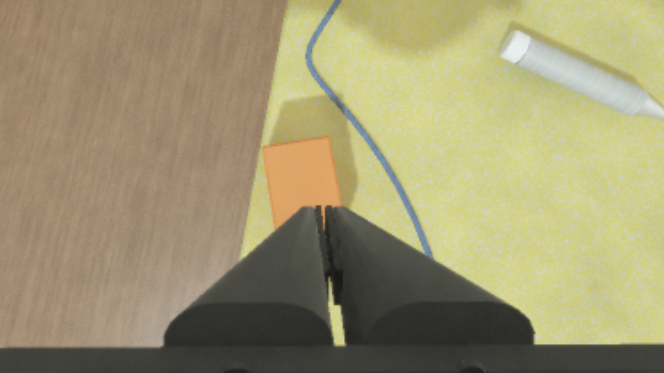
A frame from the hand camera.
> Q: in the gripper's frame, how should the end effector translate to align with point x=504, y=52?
For a straight-on approach to point x=504, y=52, shift the end effector 4.5 inches to the right and 0.4 inches up.
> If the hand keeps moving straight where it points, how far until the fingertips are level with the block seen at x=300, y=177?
The block seen at x=300, y=177 lies ahead of the gripper tips, along the gripper axis, by 4.0 inches.
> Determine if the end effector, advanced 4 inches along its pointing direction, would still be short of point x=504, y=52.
yes
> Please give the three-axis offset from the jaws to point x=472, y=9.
The TCP reaches point x=472, y=9 after a tool-frame translation of 4.0 inches to the right, 1.2 inches up and 7.4 inches forward.
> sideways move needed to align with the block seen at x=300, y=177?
To line the gripper up with the block seen at x=300, y=177, it needs to move 0.1 inches to the left.
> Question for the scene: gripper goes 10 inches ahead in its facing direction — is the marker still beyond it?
no
